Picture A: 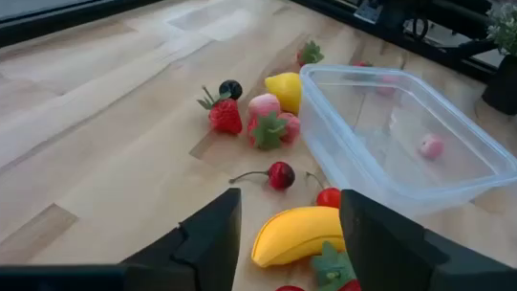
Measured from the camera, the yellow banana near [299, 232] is 20.1 centimeters away.
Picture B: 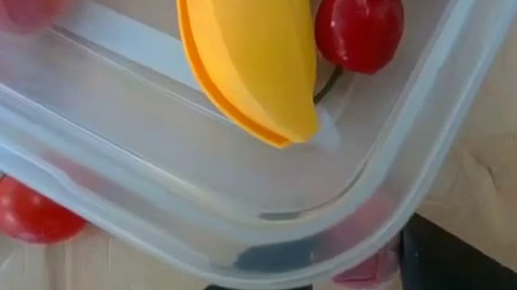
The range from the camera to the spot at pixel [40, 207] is 12.4 centimeters.
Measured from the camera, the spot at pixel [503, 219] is 11.3 centimeters away.
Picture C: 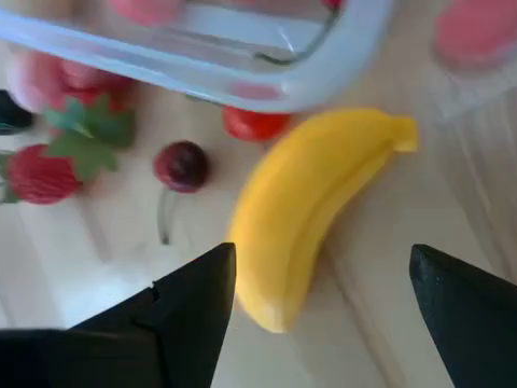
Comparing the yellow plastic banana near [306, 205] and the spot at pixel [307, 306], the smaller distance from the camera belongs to the yellow plastic banana near [306, 205].
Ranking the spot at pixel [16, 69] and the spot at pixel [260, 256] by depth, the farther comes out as the spot at pixel [16, 69].
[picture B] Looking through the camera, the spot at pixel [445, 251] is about 7.7 centimeters away.
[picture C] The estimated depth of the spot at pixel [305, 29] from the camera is 14.0 centimeters.
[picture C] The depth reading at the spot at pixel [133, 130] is 17.9 centimeters.
